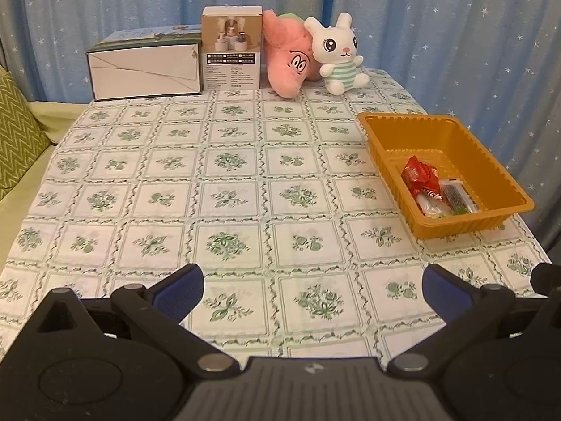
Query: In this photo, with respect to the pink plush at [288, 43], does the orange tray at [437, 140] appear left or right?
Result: Right.
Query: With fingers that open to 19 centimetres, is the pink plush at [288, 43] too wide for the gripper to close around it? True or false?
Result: False.
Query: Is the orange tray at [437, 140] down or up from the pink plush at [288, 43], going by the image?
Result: Down.
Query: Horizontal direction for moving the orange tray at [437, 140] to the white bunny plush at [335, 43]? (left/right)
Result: Left.
